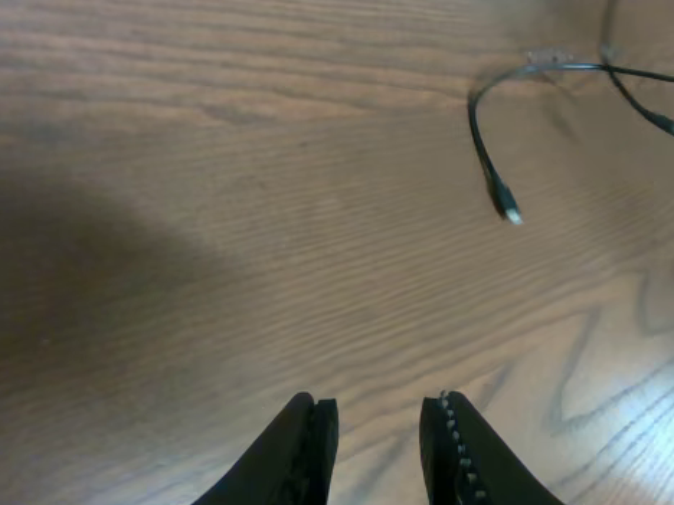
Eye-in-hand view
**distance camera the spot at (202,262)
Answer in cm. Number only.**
22.0

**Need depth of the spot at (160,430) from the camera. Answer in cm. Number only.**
19.0

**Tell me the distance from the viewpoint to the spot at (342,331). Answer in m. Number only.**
0.238

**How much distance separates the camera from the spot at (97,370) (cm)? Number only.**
18.8

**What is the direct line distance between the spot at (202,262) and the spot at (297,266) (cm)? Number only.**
4.6

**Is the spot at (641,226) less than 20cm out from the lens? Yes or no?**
no

